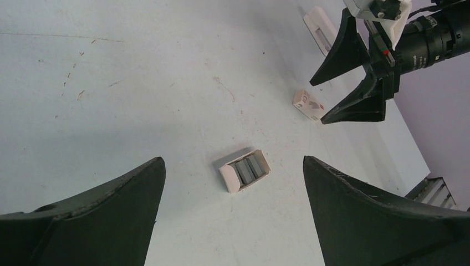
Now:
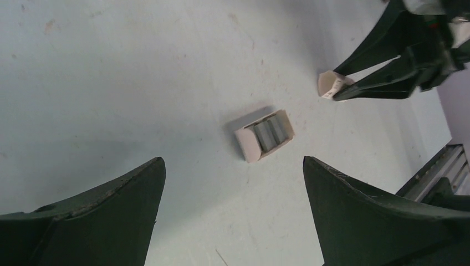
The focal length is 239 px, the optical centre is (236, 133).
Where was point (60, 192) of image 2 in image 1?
hidden
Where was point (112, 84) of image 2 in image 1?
[122, 133]
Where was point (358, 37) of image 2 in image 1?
[327, 88]
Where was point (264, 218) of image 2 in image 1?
[247, 243]
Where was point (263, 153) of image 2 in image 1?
[244, 186]
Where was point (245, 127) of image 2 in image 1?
[228, 164]
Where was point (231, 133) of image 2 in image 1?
[216, 170]
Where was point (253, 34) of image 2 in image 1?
[233, 90]
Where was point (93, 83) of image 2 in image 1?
[109, 133]
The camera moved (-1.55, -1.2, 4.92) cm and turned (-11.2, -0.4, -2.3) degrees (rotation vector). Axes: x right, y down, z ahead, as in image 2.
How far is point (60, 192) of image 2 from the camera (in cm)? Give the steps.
Match in image 1: hidden, so can't triangulate
Estimated depth ≈ 13.3 cm
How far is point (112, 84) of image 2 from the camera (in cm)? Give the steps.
Match in image 1: (122, 133)
Lens distortion: small
With the camera's turn undone = (122, 133) rotated by (11.2, 0.4, 2.3) degrees = (123, 81)
Shift in x = 123 − 112 = 11 px
Pixels from centre = 123 − 236 = -113 px
Depth = (focal length × move right − pixels from centre × move ahead) ÷ shift = (239 × (-1.55) − (-113) × 4.92) ÷ 11 = (-370.45 − (-555.96)) ÷ 11 = 185.51 ÷ 11 = 16.9 cm
